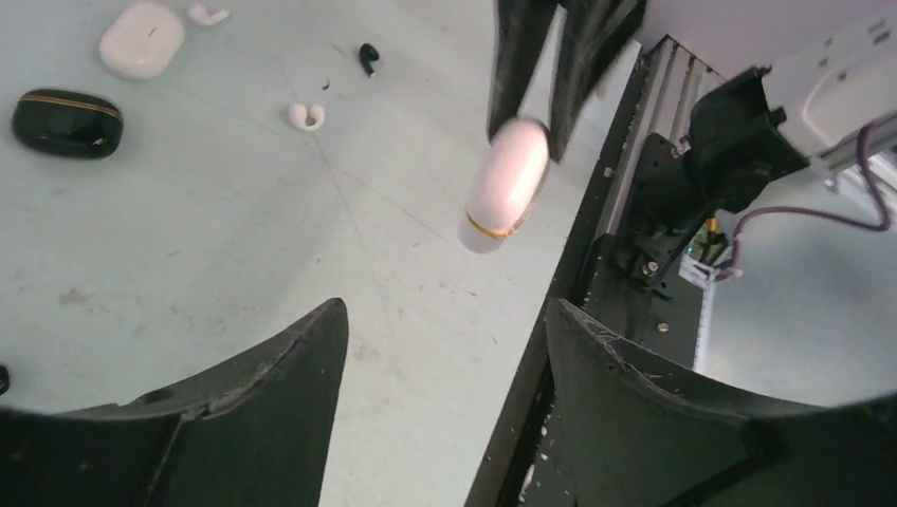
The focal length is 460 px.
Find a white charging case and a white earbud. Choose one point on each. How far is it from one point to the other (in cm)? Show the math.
White charging case: at (141, 41), depth ≈ 31.5 cm
White earbud: at (307, 118), depth ≈ 36.2 cm
Difference in the image plane ≈ 11.0 cm
Depth difference = 36.2 − 31.5 = 4.7 cm
Total distance = √(difference in the image plane² + depth difference²) = √(11.0² + 4.7²) = 12.0 cm
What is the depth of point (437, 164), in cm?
39.6
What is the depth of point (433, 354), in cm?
32.5
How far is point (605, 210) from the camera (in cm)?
45.8
